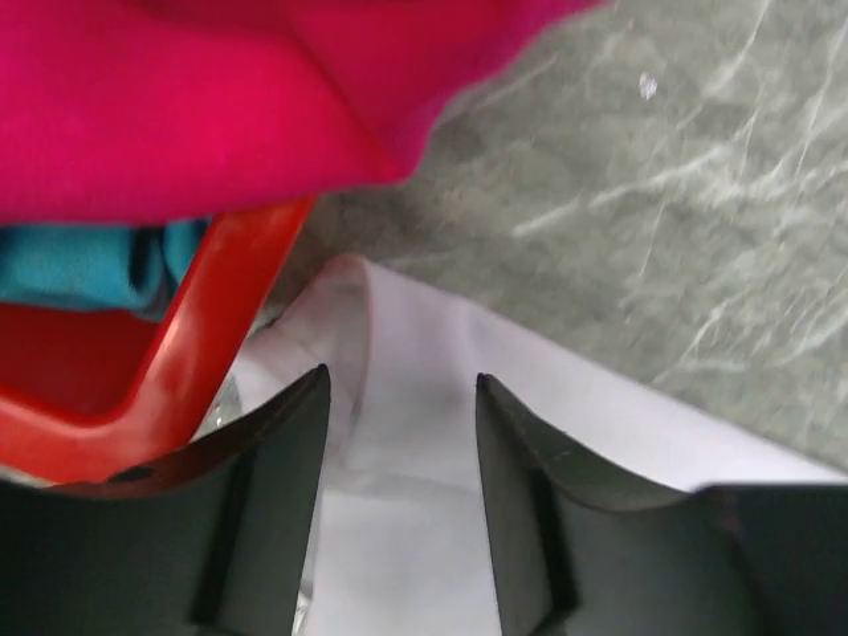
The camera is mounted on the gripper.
How far does the red basket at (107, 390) lie from the point of view of this shot (cm)? Return JSON.
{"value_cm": 10.2}

How much do the fingers need to go left or right to get in line with the red basket (cm)? Return JSON. Count left as positive.
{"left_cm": 5.6}

camera to the cloth at (399, 563) distance pls
(Unit: cm) Return JSON.
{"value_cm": 19.5}

How far apart sideways are the gripper tips and the cloth at (399, 563), and in what direction (cm)? Return JSON. Positive means left.
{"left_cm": 0.2}

